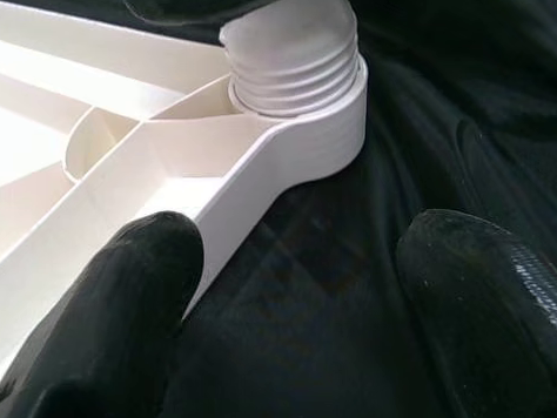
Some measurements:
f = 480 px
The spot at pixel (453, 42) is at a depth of 23.4 centimeters.
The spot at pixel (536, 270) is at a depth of 6.8 centimeters.
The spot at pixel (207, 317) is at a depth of 17.3 centimeters.
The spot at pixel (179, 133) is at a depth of 19.0 centimeters.
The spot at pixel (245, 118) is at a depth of 17.9 centimeters.
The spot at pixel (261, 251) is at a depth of 18.6 centimeters.
